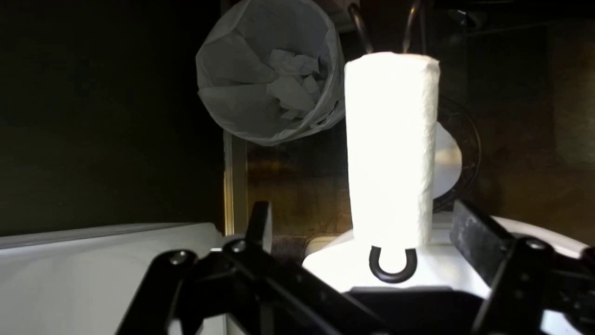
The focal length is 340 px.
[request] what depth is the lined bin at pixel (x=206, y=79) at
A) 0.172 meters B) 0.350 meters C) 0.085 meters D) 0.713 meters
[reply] D
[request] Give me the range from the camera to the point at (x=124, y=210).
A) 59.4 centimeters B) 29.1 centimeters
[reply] A
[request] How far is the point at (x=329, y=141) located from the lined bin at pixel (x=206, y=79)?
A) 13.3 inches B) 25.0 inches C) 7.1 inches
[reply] A
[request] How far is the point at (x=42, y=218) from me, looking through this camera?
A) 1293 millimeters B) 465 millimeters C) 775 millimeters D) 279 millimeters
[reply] B
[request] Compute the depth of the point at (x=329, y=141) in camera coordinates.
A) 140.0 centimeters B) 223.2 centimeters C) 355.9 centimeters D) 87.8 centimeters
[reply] D
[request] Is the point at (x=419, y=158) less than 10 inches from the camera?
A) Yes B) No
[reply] A
